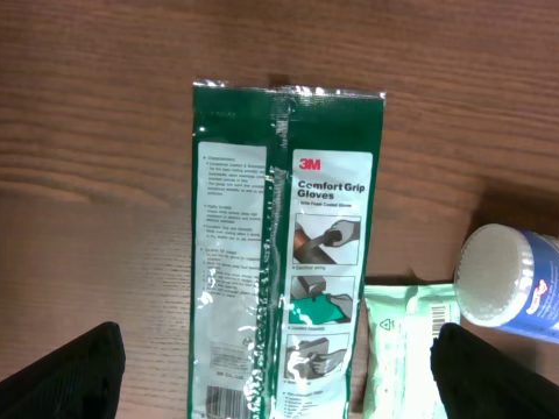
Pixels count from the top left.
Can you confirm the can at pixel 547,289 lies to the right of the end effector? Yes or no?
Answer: yes
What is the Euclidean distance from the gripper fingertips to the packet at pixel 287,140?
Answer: approx. 20.0 centimetres
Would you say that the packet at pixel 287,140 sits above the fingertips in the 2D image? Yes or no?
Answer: yes
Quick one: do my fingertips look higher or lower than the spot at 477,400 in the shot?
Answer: higher
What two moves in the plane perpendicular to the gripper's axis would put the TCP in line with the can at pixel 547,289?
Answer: right 17.5 centimetres; down 8.0 centimetres
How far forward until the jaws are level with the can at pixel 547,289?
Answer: approx. 12.5 centimetres
